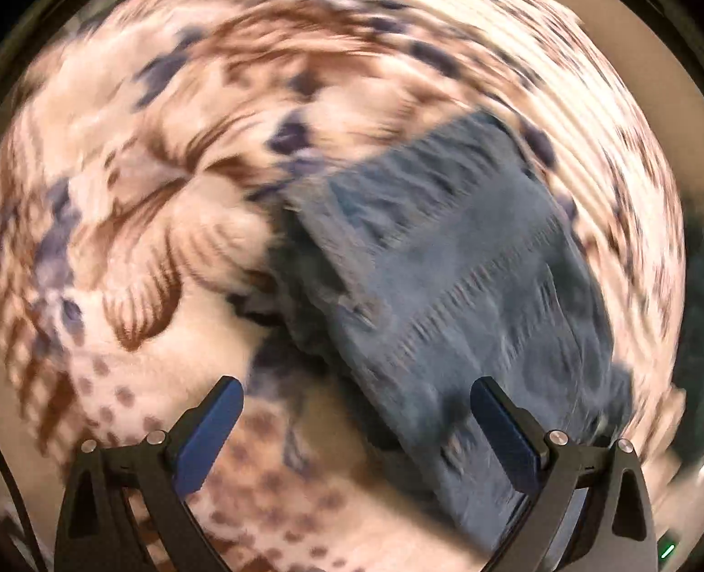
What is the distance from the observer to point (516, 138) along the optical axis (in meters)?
0.13

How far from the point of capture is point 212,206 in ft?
0.37

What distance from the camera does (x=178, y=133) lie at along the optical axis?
0.352ft

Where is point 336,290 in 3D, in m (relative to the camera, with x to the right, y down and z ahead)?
(-0.005, 0.001, 0.096)

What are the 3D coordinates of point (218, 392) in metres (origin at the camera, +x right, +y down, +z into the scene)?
(-0.046, 0.036, 0.083)

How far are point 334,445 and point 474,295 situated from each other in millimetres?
94

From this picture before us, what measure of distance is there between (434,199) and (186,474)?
5.33 inches

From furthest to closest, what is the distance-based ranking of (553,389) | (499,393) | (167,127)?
(553,389)
(167,127)
(499,393)

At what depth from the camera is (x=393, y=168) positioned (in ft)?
0.37

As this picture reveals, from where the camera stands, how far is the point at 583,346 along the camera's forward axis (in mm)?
145

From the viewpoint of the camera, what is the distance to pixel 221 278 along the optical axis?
0.11 meters

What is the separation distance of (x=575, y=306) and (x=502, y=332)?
75mm

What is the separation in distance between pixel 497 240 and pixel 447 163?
4.5 cm

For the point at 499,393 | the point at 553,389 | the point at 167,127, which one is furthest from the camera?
the point at 553,389

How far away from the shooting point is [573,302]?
0.14m

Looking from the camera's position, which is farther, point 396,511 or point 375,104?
point 375,104

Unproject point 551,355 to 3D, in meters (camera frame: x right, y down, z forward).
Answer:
(0.122, 0.042, 0.136)

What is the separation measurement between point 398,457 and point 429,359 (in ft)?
0.17

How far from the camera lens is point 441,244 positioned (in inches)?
4.51

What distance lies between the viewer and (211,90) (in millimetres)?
112

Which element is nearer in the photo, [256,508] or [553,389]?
[256,508]
